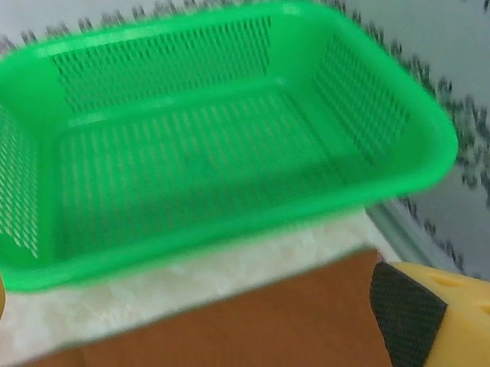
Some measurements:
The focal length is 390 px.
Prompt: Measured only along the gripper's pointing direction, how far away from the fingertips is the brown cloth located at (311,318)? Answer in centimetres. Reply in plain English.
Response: The gripper's remaining advance to be level with the brown cloth is 13.6 centimetres.

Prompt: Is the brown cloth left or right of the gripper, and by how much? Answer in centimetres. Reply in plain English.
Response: Lining my fingers up with the brown cloth takes a sideways move of 9.5 centimetres to the right.

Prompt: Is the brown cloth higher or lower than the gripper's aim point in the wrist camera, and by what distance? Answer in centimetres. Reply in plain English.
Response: In the gripper frame, the brown cloth's up/down displacement from the approach line is 18.4 centimetres down.

